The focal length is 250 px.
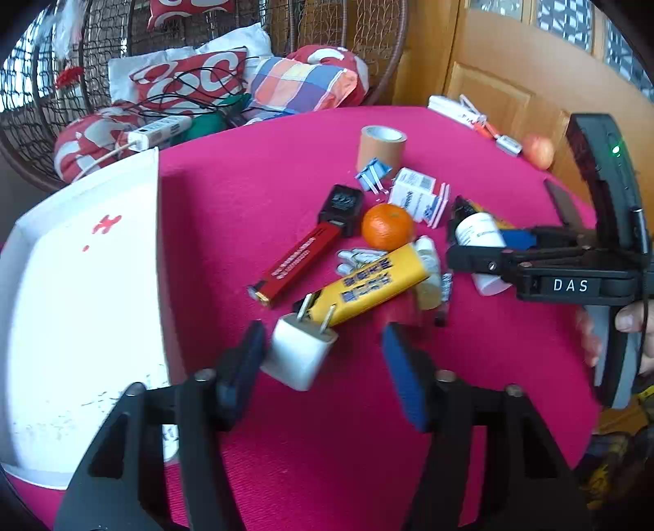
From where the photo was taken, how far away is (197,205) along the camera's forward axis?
0.213 m

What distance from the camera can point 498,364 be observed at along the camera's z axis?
0.131m

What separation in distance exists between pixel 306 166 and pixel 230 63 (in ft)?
2.157

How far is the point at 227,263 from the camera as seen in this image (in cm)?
17.3

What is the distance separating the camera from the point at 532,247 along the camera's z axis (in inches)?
6.12

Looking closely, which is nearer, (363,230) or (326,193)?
(363,230)

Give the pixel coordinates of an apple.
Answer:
(540, 151)

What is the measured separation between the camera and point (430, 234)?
0.207 metres

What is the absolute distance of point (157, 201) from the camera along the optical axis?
0.162 metres

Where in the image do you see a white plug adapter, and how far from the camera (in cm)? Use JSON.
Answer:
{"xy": [301, 353], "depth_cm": 10.4}

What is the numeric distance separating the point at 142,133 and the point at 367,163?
1.166ft

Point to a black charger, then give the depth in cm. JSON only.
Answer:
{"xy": [341, 208], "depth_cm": 18.8}

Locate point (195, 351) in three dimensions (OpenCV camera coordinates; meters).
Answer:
(-0.076, 0.050, 0.130)

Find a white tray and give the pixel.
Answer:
[82,294]

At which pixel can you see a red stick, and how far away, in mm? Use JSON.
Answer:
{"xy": [296, 264], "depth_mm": 162}

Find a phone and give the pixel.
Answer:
(566, 204)

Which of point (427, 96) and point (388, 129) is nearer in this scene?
point (388, 129)

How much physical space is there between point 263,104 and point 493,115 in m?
0.586

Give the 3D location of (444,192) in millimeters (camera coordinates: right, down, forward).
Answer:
(106, -65, 194)

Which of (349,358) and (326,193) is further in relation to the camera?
(326,193)

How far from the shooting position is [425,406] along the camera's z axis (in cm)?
6.5

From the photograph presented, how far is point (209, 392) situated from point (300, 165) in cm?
25.3

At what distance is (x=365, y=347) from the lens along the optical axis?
0.465 ft
